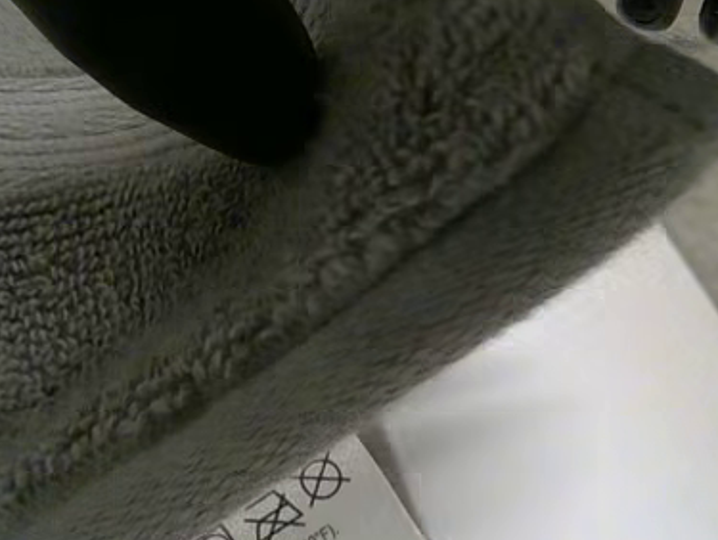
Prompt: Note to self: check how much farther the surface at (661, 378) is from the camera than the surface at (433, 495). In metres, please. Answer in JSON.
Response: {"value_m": 0.142}

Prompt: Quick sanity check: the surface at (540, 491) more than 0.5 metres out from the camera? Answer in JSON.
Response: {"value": false}

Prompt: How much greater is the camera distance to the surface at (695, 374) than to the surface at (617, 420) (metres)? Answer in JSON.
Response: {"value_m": 0.089}

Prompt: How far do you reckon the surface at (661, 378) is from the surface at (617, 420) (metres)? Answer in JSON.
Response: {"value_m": 0.073}

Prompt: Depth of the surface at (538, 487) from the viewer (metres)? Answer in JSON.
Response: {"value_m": 0.305}

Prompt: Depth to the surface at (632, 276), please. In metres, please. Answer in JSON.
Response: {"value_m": 0.481}

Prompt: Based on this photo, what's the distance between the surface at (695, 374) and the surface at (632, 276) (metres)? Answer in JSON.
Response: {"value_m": 0.073}

